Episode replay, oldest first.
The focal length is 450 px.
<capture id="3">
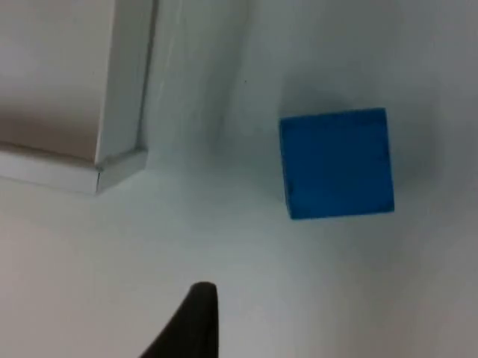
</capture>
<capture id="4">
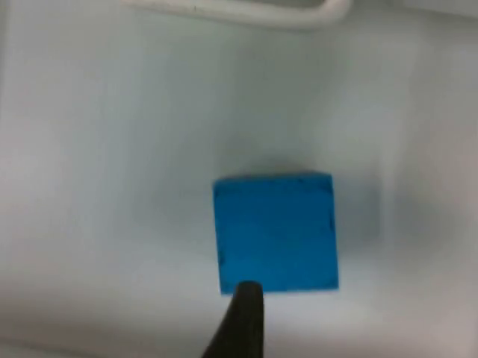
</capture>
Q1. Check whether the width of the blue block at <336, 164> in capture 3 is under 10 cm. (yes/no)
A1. yes

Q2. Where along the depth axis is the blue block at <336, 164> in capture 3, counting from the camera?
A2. about 21.2 cm

